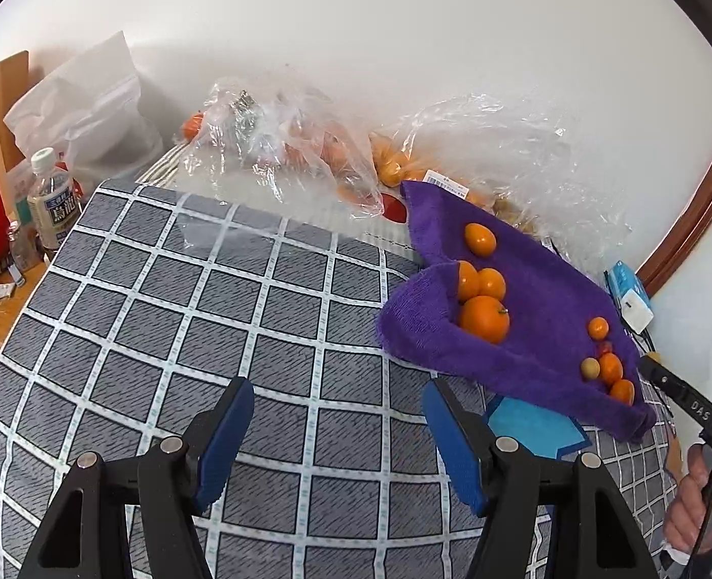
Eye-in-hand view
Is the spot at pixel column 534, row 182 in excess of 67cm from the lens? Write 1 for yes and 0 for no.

0

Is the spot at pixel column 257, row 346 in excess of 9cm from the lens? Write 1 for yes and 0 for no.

1

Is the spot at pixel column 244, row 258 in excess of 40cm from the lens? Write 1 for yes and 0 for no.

0

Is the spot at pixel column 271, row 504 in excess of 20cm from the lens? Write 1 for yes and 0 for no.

0

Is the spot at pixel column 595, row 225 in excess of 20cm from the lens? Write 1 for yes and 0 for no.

1

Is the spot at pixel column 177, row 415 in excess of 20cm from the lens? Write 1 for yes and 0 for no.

0

